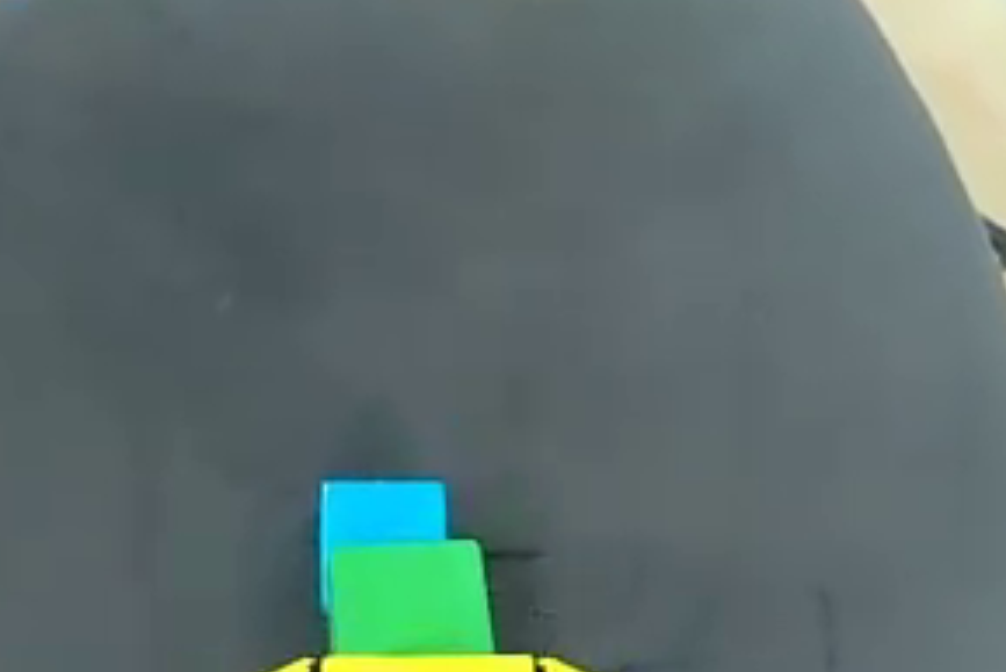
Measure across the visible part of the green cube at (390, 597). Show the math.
Actual span ≈ 2.9 cm
Edges: (332, 597), (485, 597)
Span in the image = 485 - 332 = 153 px
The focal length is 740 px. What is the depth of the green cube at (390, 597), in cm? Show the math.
Distance from the camera = focal length * actual span / span in the image = 740 * 2.9 / 153 = 14.0 cm
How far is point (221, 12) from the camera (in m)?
0.266
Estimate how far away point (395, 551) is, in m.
0.139
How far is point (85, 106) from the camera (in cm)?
23.6
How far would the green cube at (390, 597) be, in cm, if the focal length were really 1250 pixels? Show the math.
Distance from the camera = focal length * actual span / span in the image = 1250 * 2.9 / 153 = 23.7 cm
